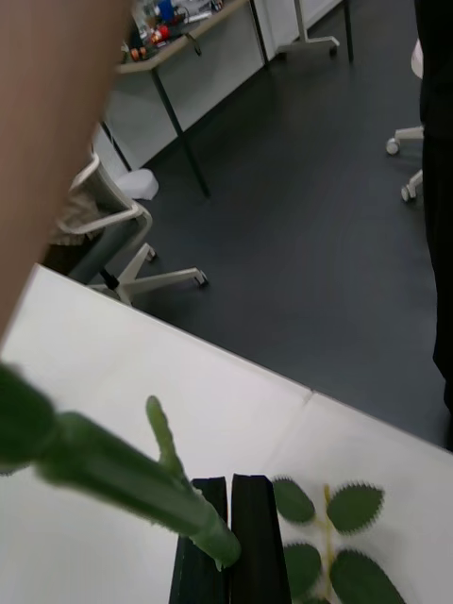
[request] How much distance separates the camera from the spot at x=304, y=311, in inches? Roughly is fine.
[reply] Looks like 53 inches.
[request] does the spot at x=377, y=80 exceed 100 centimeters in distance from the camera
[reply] yes
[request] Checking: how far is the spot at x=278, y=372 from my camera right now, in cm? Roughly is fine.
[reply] About 122 centimeters from the camera.
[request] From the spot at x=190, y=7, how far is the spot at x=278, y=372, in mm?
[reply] That's roughly 1948 millimeters.
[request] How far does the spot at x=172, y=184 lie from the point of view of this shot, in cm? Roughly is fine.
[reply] That's 234 centimeters.
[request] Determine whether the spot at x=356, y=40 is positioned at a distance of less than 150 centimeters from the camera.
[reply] no
